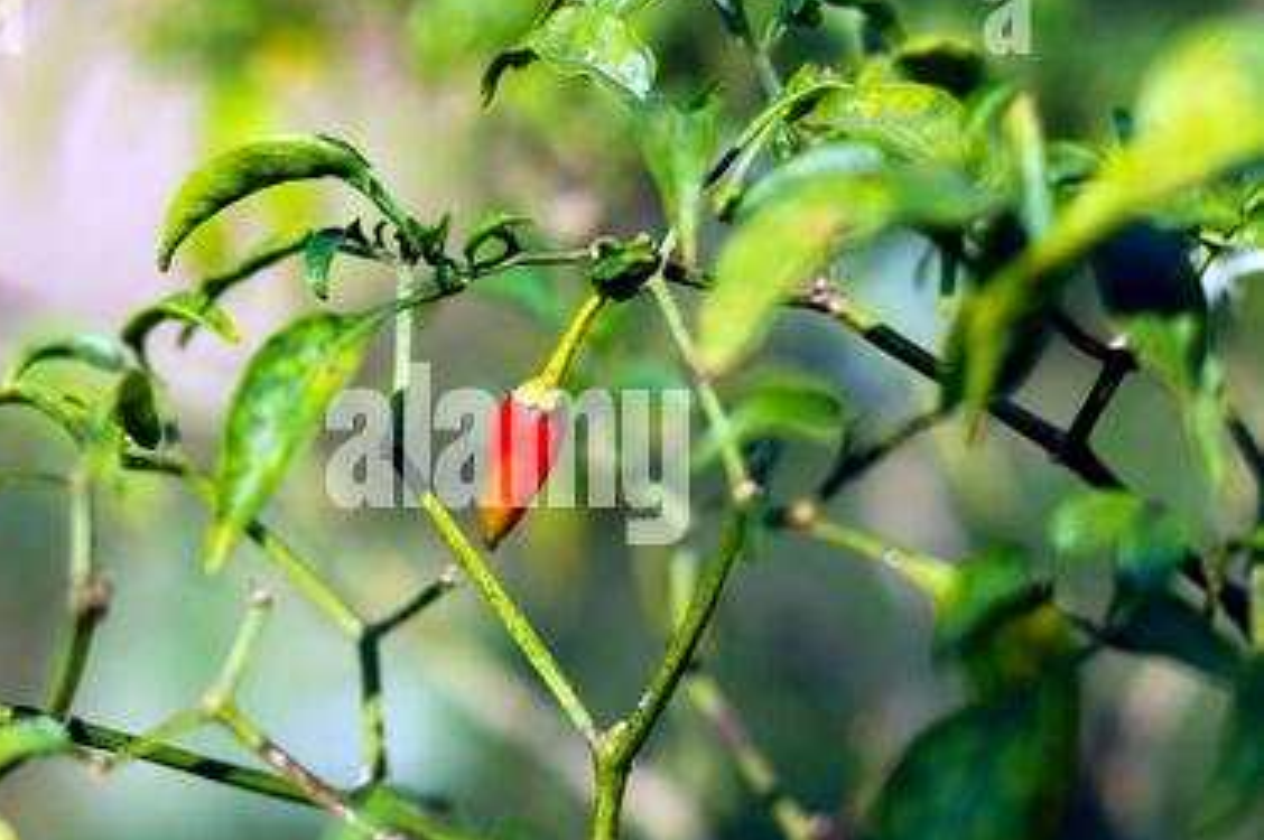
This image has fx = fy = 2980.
[INFO] the hanging chili pepper at <529, 435> breadth (centimetres): 1.0
[INFO] the chili pepper stem at <569, 341> width (real) (centimetres): 0.3
[INFO] length (the hanging chili pepper at <529, 435>) (centimetres): 4.1
